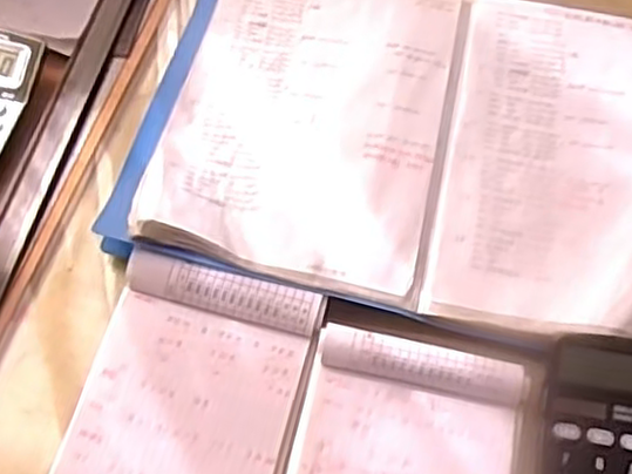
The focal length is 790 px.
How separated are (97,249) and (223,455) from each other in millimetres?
180

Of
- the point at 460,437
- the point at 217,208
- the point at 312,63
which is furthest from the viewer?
the point at 312,63

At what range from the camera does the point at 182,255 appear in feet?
1.84

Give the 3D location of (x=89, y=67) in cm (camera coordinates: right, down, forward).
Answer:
(-19.4, -14.5, 67.3)

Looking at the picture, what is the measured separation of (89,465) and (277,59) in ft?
1.12

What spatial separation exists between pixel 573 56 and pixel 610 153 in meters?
0.10

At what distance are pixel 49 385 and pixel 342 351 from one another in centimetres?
20.0

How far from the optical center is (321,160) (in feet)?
1.99

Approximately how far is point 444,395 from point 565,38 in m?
0.33

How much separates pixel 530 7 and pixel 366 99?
0.587ft

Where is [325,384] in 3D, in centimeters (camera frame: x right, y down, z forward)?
(0.6, 9.7, 53.6)

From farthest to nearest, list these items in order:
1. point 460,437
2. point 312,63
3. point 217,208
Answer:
1. point 312,63
2. point 217,208
3. point 460,437

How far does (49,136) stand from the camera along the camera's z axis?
0.64m

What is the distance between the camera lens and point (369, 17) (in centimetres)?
67.0

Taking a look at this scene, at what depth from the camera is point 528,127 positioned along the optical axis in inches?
24.63

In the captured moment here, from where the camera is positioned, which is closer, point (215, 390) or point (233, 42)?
point (215, 390)

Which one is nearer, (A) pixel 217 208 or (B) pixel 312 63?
(A) pixel 217 208

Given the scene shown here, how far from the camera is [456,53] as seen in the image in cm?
65.9

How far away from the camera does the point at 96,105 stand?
66.1cm

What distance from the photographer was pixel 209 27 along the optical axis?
666mm

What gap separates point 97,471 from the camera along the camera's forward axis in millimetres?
508

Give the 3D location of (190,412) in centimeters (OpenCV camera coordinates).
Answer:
(-8.1, 11.3, 52.5)
